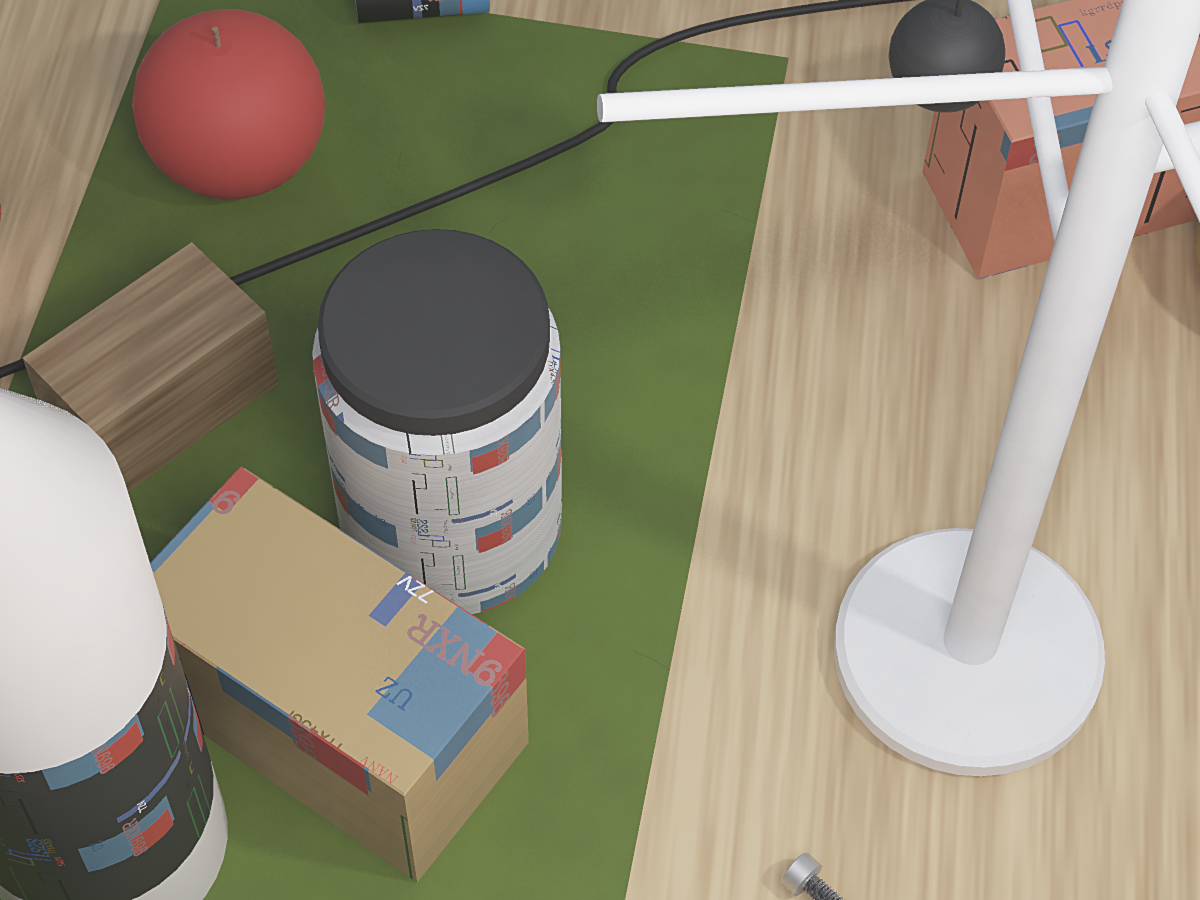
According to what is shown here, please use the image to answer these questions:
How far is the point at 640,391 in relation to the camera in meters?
0.986

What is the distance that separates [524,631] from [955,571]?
171 mm

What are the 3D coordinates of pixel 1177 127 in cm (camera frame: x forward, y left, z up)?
(61.7, -15.1, 8.4)

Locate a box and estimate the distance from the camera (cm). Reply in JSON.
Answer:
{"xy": [340, 672], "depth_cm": 82.7}

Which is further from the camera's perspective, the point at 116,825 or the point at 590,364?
the point at 590,364

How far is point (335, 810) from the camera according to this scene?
0.865 meters

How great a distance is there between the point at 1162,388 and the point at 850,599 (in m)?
0.177

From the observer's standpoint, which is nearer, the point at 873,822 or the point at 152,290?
the point at 873,822

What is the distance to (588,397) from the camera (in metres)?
0.984

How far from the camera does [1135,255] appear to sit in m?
1.028

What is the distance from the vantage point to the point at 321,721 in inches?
32.14

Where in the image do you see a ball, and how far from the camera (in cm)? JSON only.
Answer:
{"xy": [946, 45], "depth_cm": 79.3}

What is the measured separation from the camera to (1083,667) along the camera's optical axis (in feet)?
2.970

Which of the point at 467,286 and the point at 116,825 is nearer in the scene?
the point at 116,825

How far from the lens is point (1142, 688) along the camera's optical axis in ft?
3.006

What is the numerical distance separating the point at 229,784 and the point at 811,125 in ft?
1.314

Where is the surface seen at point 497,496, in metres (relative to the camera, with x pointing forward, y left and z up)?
(0.856, 0.037, -0.017)

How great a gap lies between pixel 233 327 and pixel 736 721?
252mm

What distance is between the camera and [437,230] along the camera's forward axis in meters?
0.848
